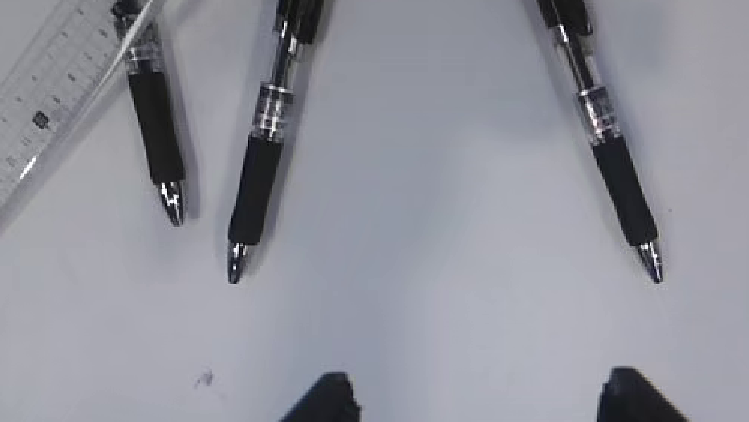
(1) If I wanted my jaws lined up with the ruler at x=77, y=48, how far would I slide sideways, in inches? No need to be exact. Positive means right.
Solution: -5
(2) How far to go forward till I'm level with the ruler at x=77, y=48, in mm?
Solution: 165
